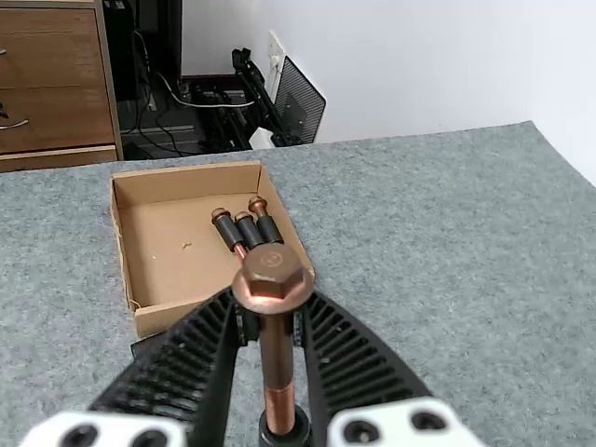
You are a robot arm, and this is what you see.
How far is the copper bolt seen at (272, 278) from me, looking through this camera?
114 mm
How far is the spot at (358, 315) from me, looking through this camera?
409 mm
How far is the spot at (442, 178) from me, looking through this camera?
563 mm
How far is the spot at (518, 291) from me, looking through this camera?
440 mm
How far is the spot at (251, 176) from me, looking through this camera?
505 mm
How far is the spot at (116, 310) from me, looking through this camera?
394 mm
